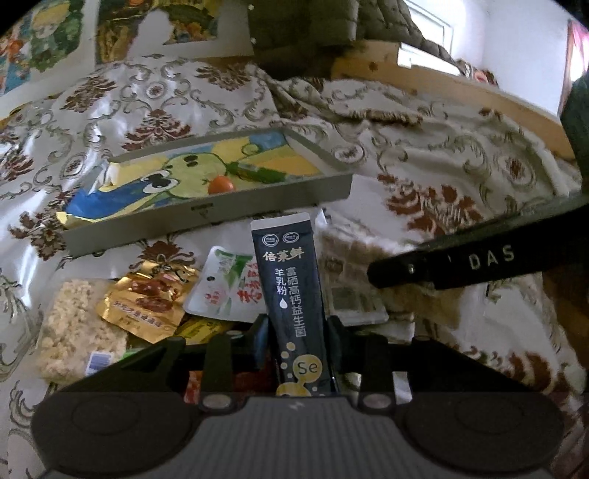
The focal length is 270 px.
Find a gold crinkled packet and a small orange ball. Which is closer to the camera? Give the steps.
Gold crinkled packet: pixel (144, 303), depth ≈ 17.5 cm
Small orange ball: pixel (221, 183), depth ≈ 29.4 cm
Depths: 17.5 < 29.4
Closer to the camera: gold crinkled packet
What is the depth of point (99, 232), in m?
0.23
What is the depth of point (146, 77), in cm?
52.7
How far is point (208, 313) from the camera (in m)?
0.19
